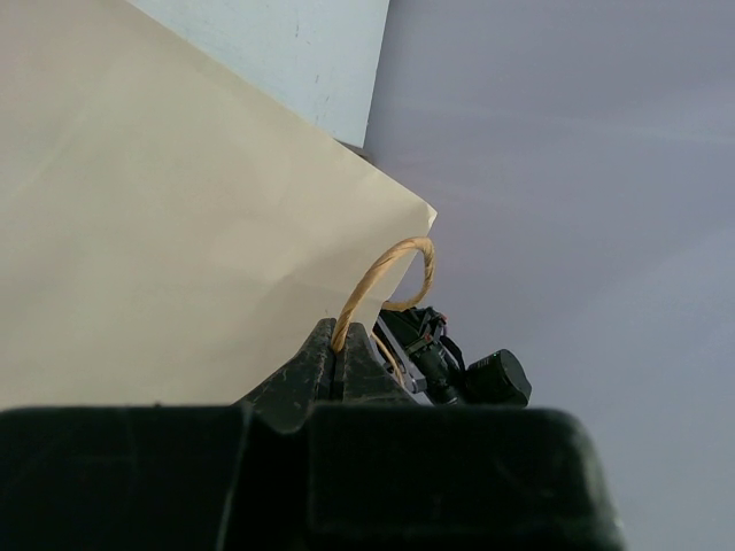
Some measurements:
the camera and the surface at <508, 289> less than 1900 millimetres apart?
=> yes
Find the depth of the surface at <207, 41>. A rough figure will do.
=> 49 centimetres
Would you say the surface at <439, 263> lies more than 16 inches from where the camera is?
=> yes
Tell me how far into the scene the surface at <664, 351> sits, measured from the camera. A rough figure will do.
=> 76 centimetres
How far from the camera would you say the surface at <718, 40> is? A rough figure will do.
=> 69 centimetres
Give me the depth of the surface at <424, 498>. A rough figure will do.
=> 3 centimetres
